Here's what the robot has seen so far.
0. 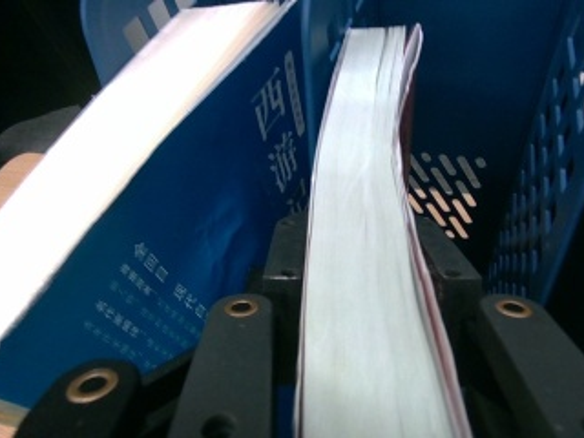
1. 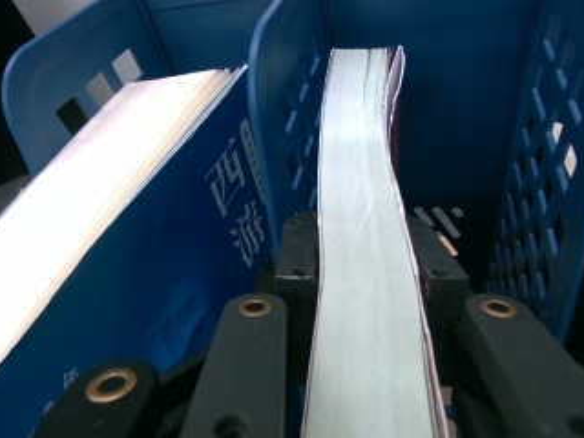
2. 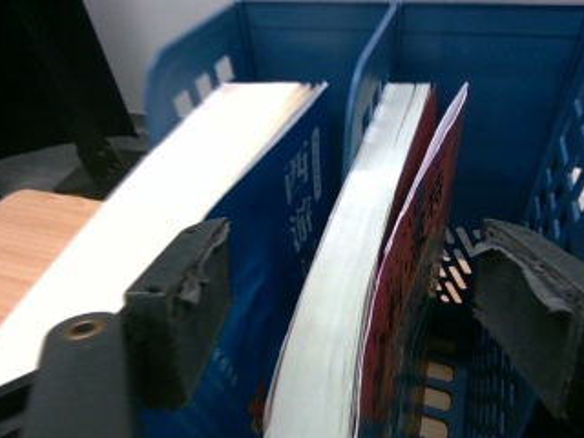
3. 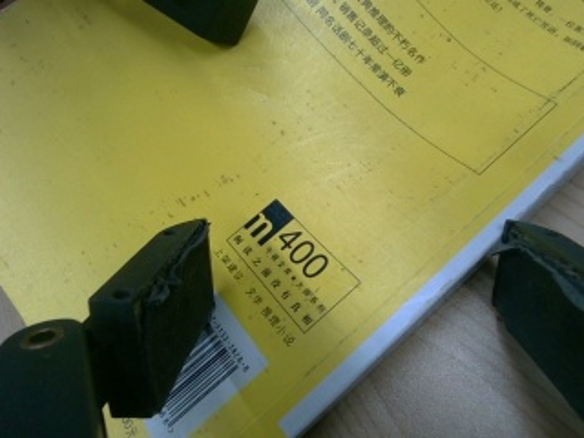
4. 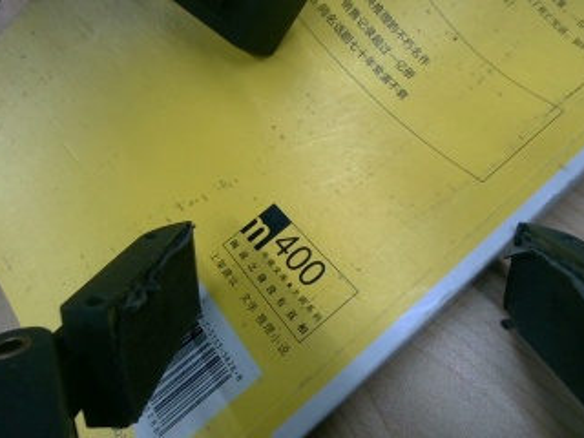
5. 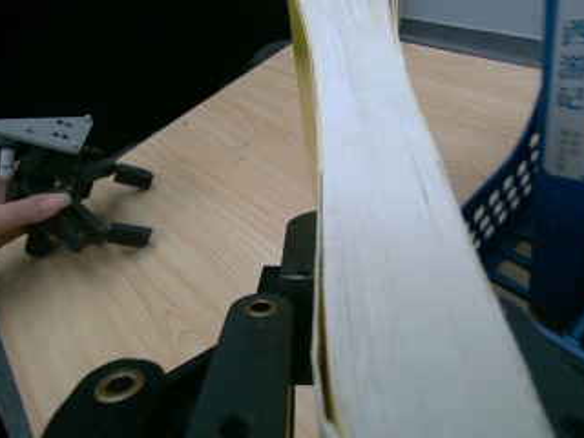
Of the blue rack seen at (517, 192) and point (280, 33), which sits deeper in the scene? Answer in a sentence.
It would be point (280, 33).
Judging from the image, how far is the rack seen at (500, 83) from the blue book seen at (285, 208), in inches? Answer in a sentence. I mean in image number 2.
It's about 4.7in.
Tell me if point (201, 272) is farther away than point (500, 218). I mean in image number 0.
no
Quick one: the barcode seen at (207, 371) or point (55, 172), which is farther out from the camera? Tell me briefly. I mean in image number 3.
Point (55, 172), I'd say.
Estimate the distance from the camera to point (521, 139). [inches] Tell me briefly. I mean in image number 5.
Around 9.6in.
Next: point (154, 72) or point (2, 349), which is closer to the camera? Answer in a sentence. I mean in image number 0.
Point (2, 349) is closer to the camera.
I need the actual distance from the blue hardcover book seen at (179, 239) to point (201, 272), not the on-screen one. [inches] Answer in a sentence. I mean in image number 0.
They're about 0.7in apart.
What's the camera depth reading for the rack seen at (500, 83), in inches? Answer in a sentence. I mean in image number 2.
Its depth is about 7.2in.
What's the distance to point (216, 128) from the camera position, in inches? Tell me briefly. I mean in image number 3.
Close to 5.0in.
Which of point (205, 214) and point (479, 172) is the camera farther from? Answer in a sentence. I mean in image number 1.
Point (479, 172) is the farther one.
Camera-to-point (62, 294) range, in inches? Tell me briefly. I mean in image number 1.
Approximately 3.8in.
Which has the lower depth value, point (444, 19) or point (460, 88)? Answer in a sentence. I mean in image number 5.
I'd say point (460, 88).
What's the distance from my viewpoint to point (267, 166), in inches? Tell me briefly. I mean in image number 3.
Depth: 4.5in.
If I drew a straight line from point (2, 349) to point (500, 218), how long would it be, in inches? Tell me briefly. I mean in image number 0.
Approximately 10.0in.
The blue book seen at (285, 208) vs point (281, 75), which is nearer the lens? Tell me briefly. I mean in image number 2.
Should be the blue book seen at (285, 208).
